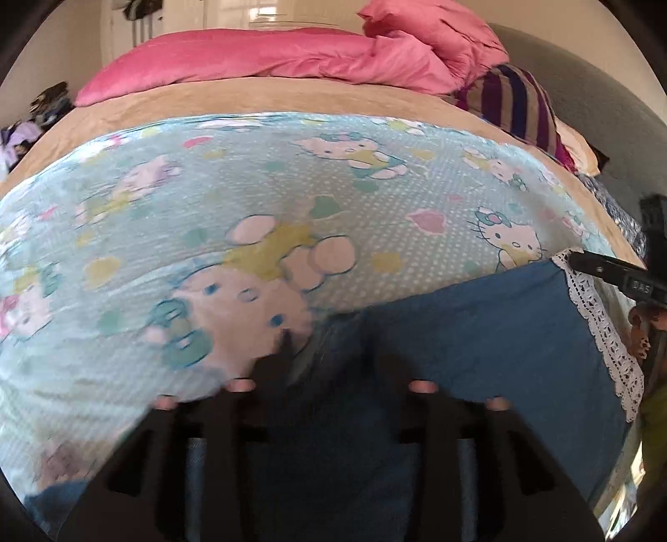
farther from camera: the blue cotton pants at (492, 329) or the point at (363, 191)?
It's the point at (363, 191).

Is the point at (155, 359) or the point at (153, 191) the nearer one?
The point at (155, 359), I think.

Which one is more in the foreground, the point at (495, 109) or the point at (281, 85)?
Going with the point at (281, 85).

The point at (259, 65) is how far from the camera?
Somewhere near 46.7 cm.

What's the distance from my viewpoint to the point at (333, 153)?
I'd estimate 24.0 cm.

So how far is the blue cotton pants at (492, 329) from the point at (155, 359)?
It comes to 18.9 cm.

